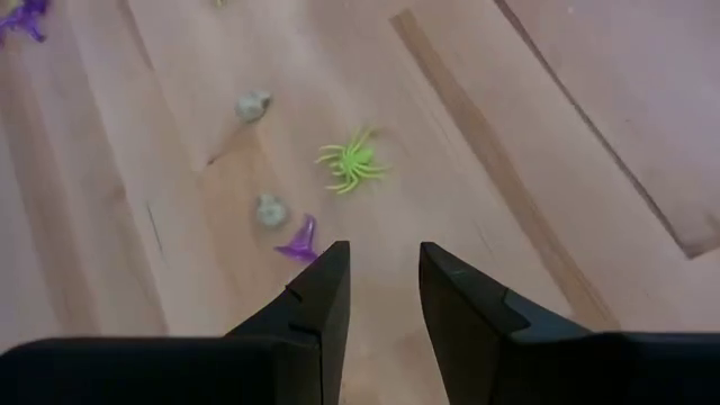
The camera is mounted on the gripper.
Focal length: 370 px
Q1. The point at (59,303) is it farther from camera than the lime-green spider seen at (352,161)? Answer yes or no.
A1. yes

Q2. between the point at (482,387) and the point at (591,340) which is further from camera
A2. point at (482,387)

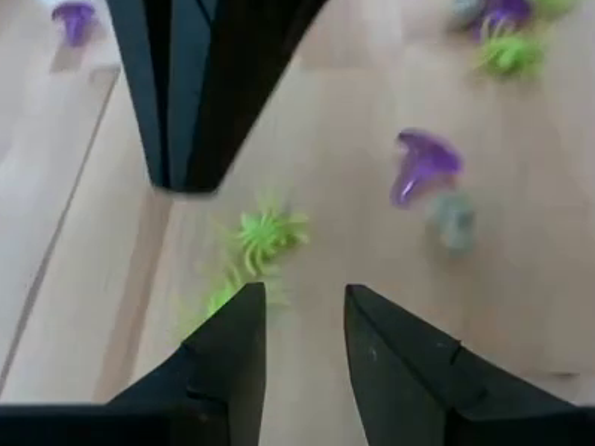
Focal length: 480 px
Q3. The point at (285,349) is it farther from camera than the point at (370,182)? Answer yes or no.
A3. no

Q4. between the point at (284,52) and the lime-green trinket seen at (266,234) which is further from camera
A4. lime-green trinket seen at (266,234)

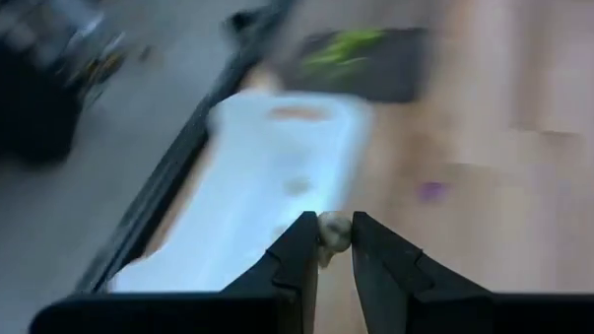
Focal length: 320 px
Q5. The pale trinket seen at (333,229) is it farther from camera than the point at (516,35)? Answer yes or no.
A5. no

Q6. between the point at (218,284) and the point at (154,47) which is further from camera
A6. point at (154,47)

